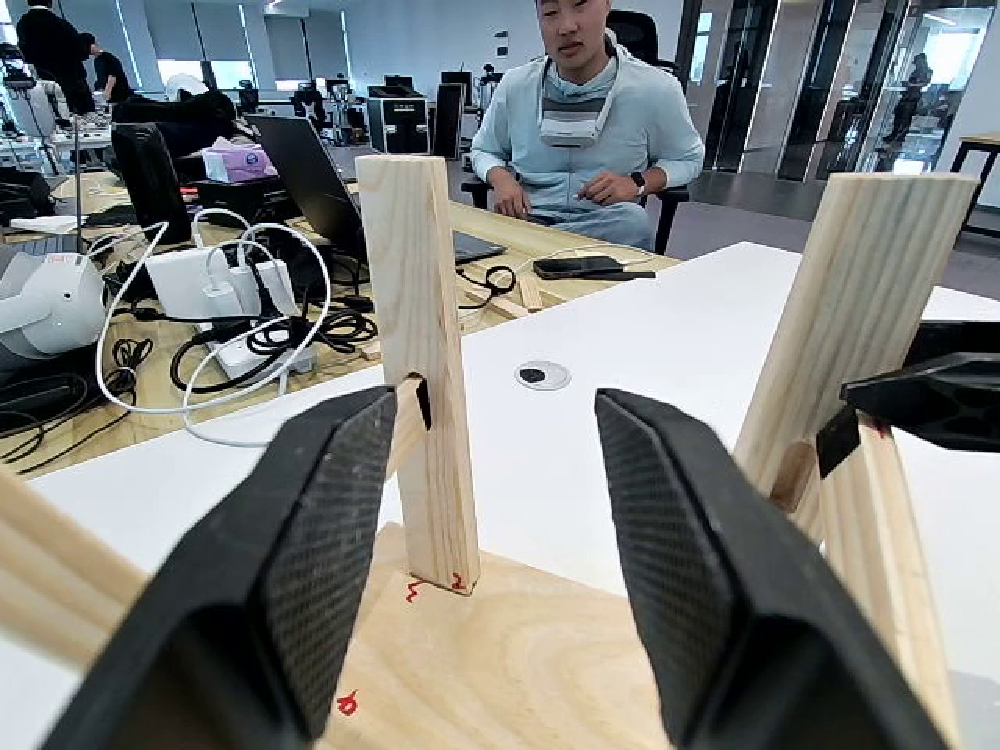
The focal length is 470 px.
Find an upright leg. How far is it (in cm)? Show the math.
Location: (430, 358)
Opposite edges: (385, 377), (462, 370)
Size in the image = √((462 − 385)² + (377 − 370)²) = 77 px
True size ≈ 3.0 cm
Depth = focal length × true size / size in the image = 470 × 3.0 / 77 = 18.3 cm
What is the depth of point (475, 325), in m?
0.636
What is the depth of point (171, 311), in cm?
51.7
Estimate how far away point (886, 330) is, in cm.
16.1
